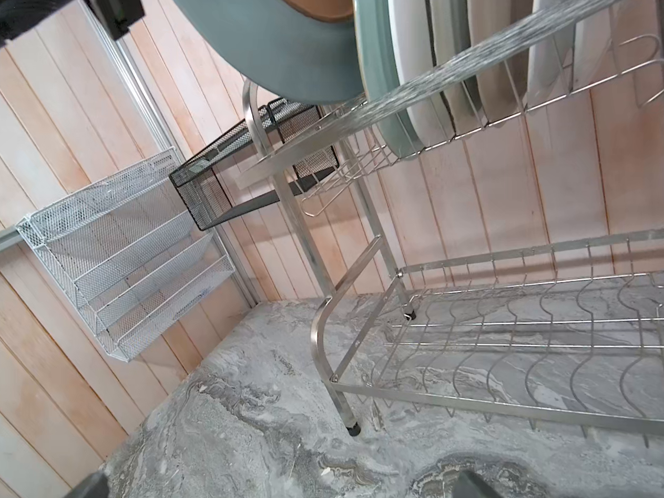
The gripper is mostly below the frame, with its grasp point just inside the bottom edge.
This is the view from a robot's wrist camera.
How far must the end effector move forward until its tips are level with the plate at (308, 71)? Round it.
Around 25 cm to go.
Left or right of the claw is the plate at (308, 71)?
The plate at (308, 71)? right.
